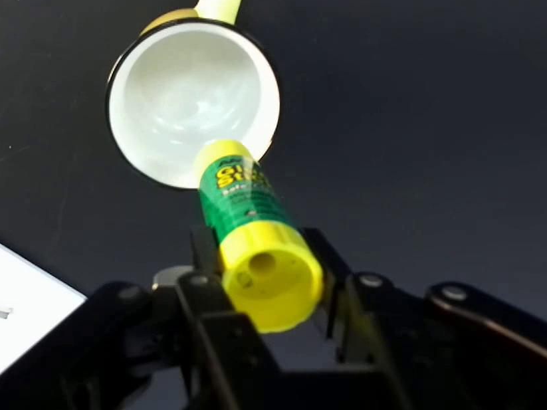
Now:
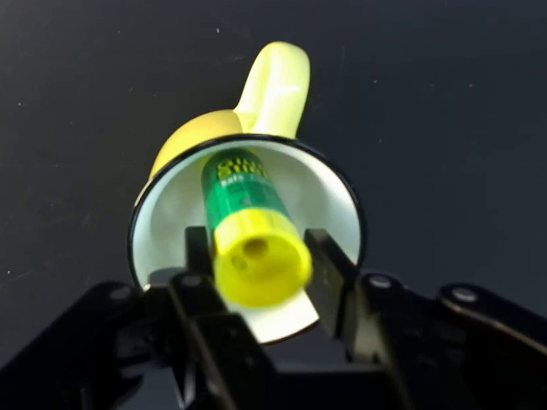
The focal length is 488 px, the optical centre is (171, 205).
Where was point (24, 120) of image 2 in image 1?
[21, 13]
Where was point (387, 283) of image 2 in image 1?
on the gripper
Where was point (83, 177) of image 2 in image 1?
[71, 64]
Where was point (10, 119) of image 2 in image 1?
[10, 12]
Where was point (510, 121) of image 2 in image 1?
[420, 24]
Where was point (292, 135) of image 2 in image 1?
[231, 22]
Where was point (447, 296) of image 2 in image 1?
on the gripper
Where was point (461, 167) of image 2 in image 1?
[380, 63]
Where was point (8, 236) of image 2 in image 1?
[9, 115]
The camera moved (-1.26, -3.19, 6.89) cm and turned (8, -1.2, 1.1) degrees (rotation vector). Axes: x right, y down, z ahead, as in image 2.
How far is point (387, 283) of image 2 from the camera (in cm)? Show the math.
Match in image 1: it moves with the camera, so can't triangulate
Estimated depth ≈ 12.7 cm
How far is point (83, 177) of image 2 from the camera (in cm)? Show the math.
Match in image 1: (71, 64)
Lens distortion: small
Without the rotation = (71, 64) rotated by (-8, 1.2, -1.1) degrees = (82, 138)
Disparity in y = 138 - 177 = -39 px
Pixels from centre = 138 - 205 = -67 px
Depth = (focal length · move down - pixels from centre · move ahead) / disparity = (488 · (-3.19) - (-67) · 6.89) / (-39) = (-1556.72 - (-461.63)) / (-39) = -1095.09 / (-39) = 28.1 cm
